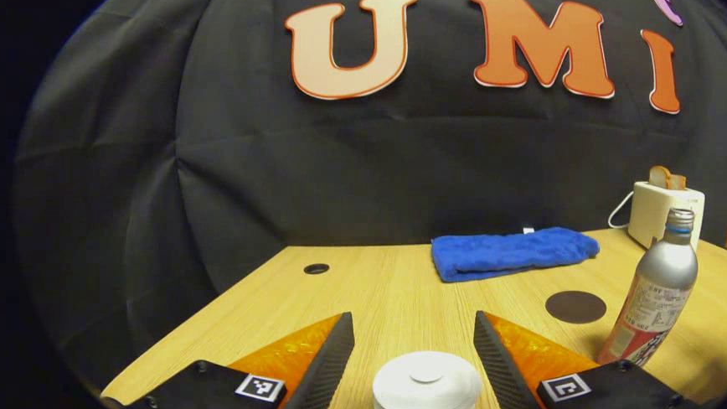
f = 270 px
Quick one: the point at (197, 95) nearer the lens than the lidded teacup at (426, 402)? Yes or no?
No
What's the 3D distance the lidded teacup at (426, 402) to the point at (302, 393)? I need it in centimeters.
11.2
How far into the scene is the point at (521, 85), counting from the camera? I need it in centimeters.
44.0
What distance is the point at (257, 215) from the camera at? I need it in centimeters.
66.3
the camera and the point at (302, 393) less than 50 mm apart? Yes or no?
No
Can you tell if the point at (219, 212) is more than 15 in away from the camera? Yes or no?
Yes
